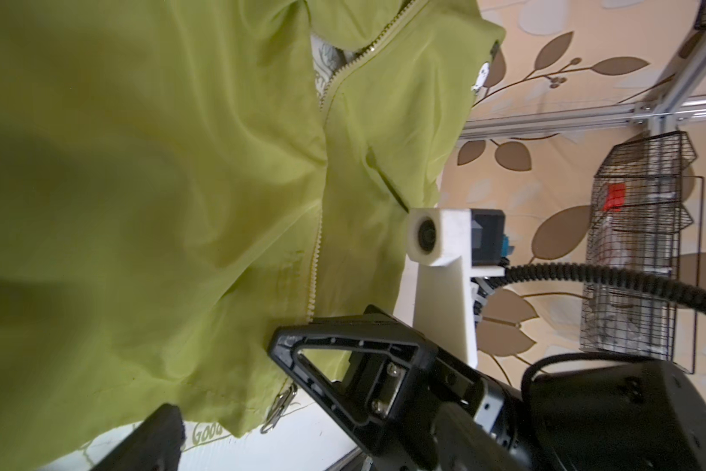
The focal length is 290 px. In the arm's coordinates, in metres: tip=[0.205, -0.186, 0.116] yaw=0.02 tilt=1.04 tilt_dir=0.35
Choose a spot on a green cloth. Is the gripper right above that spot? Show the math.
Green cloth: at (115, 159)
Where the gripper would land: (154, 352)
Offset right in the picture ≈ -0.013 m
Offset up in the picture ≈ 0.081 m
Picture right, in the arm's axes = (cos(yaw), sin(yaw)) = (cos(0.02), sin(0.02)) = (1.000, 0.020)
Picture up, in the arm's axes = (-sin(yaw), cos(yaw)) = (-0.020, 1.000)
Move = offset right * picture right + offset up * picture up = -0.013 * (1.000, 0.020) + 0.081 * (-0.020, 1.000) = (-0.015, 0.081) m
Goal = tip + move = (0.205, -0.186) + (-0.015, 0.081) = (0.190, -0.105) m
Length of the move = sqrt((-0.015)^2 + 0.081^2) = 0.082 m
Lined up (within 0.02 m)? 0.082 >= 0.02, so no
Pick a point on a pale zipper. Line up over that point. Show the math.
Pale zipper: at (378, 47)
Where the gripper would land: (154, 352)
Offset right in the picture ≈ 0.195 m
Offset up in the picture ≈ 0.191 m
Picture right, in the arm's axes = (cos(yaw), sin(yaw)) = (cos(0.02), sin(0.02)) = (1.000, 0.020)
Picture up, in the arm's axes = (-sin(yaw), cos(yaw)) = (-0.020, 1.000)
Move = offset right * picture right + offset up * picture up = 0.195 * (1.000, 0.020) + 0.191 * (-0.020, 1.000) = (0.191, 0.195) m
Goal = tip + move = (0.205, -0.186) + (0.191, 0.195) = (0.396, 0.009) m
Length of the move = sqrt(0.191^2 + 0.195^2) = 0.273 m
Lined up before moving (within 0.02 m)? 0.273 >= 0.02, so no
